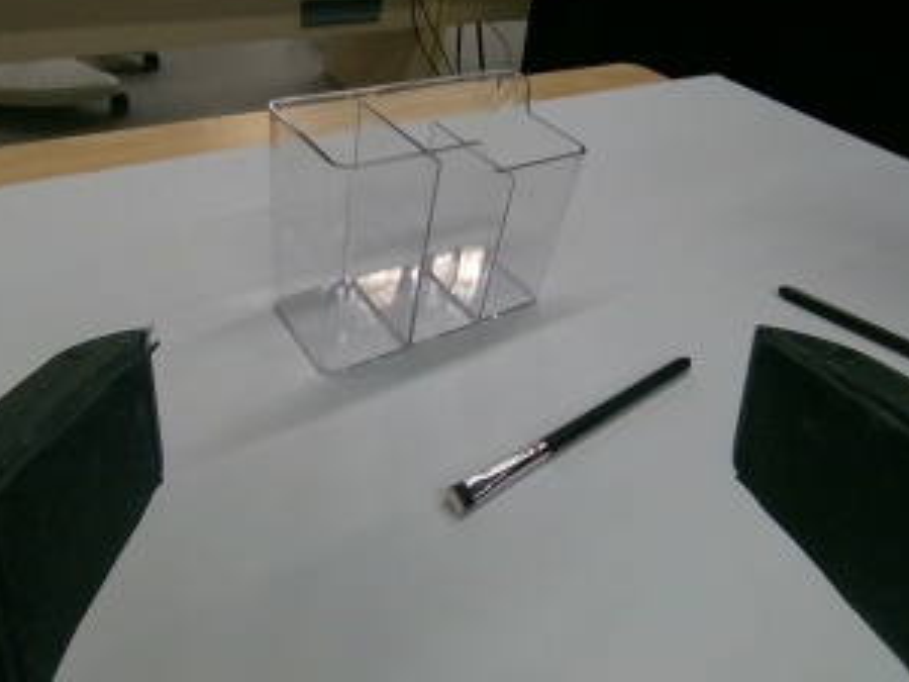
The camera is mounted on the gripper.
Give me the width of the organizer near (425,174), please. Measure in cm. 13.3 centimetres
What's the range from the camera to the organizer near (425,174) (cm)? 24.1 centimetres
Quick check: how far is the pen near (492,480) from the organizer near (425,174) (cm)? 11.7 centimetres
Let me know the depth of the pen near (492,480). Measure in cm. 24.7 centimetres
